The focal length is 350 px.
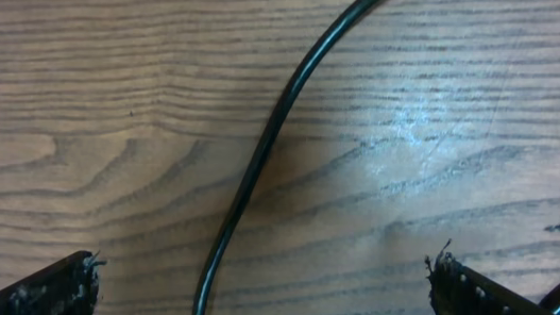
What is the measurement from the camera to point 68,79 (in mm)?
150

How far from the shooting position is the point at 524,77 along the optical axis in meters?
0.124

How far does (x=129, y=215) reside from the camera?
145 millimetres

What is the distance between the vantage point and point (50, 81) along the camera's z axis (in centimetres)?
15.1

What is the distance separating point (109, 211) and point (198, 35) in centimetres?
8.4

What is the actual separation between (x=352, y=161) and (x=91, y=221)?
4.47 inches

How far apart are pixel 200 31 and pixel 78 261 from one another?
0.098 m

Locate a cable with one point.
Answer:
[269, 142]

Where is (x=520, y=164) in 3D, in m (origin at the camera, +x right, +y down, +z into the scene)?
(0.085, 0.002, 0.124)

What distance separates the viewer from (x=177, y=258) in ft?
0.465

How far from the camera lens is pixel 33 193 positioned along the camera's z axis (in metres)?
0.152

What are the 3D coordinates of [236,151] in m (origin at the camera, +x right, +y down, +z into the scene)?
(-0.018, -0.002, 0.139)

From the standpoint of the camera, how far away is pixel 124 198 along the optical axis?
14.5 cm

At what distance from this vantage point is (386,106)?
0.428ft

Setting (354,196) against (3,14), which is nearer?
(354,196)

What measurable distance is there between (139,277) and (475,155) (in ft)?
0.461
